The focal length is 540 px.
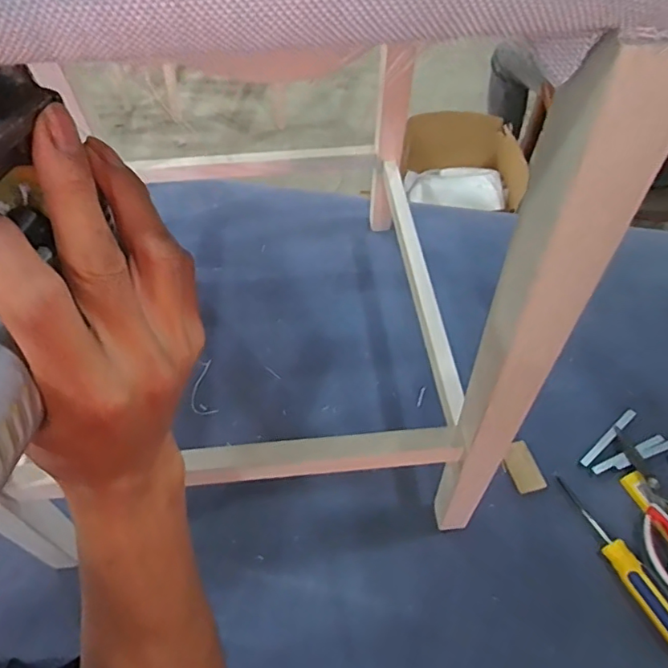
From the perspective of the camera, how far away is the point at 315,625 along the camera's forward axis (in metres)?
0.57

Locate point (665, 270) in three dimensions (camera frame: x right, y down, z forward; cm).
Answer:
(54.2, -10.3, 88.3)

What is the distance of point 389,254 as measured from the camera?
2.882 feet

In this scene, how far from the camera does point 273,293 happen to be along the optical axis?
81.6cm

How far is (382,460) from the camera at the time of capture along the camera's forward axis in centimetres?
47.5

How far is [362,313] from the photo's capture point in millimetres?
796

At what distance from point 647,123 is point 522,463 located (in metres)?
0.50

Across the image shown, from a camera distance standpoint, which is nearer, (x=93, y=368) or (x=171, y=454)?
(x=93, y=368)

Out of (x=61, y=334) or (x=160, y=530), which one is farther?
(x=160, y=530)

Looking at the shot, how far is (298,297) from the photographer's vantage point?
2.658 feet

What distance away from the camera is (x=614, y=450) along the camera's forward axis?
2.161 ft

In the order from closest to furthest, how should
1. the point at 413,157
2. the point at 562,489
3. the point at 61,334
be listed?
the point at 61,334 < the point at 562,489 < the point at 413,157

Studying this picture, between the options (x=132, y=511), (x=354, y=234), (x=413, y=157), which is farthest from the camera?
(x=413, y=157)

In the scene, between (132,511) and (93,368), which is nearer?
(93,368)

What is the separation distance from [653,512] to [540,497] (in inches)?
4.64

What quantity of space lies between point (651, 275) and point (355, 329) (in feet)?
1.69

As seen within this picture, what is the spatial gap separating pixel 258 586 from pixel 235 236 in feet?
1.77

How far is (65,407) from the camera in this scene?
192 millimetres

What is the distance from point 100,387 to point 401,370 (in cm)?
57.9

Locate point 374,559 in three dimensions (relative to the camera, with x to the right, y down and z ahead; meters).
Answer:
(0.045, 0.249, 0.599)

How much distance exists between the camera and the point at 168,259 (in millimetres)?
223

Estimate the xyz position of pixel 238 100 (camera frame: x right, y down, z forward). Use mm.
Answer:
(-448, -1098, 2546)

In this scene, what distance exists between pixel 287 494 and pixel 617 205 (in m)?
0.48
